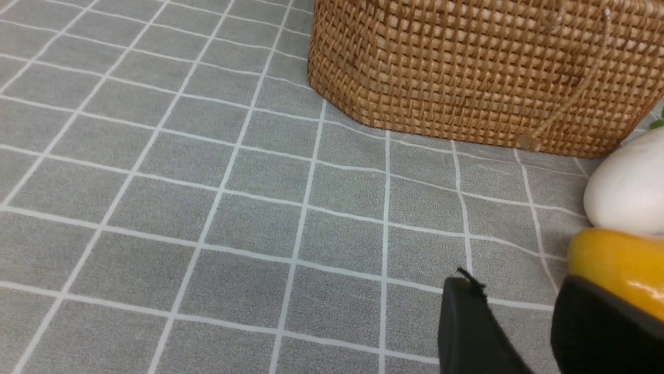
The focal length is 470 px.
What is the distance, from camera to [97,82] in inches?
12.26

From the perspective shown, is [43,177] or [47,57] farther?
[47,57]

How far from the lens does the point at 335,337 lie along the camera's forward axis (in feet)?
0.71

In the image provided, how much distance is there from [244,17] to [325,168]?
0.19 metres

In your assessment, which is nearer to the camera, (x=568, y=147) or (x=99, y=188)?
(x=99, y=188)

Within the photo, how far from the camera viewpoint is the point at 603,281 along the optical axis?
235 mm

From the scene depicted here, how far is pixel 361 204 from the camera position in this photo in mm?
280

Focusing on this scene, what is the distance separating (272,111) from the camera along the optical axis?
0.33 m

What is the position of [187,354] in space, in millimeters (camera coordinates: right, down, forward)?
(-62, 68, 199)

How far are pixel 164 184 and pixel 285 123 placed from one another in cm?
9.3

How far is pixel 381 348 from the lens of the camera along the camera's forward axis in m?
0.22

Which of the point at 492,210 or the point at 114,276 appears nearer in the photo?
the point at 114,276

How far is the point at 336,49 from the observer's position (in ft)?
1.04

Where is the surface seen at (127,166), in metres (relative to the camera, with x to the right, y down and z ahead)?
(-0.117, -0.015, 0.266)

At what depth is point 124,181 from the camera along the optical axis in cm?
25.7

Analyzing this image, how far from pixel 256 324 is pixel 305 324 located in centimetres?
2.2

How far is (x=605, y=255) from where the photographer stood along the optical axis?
0.24 m

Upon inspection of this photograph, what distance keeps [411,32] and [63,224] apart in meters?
0.22

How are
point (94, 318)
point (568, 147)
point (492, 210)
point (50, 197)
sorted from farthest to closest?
point (568, 147)
point (492, 210)
point (50, 197)
point (94, 318)

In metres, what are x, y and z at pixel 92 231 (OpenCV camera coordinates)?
(-0.119, 0.019, 0.231)

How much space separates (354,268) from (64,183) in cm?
15.9

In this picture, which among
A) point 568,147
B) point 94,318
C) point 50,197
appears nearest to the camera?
point 94,318

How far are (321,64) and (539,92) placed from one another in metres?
0.15
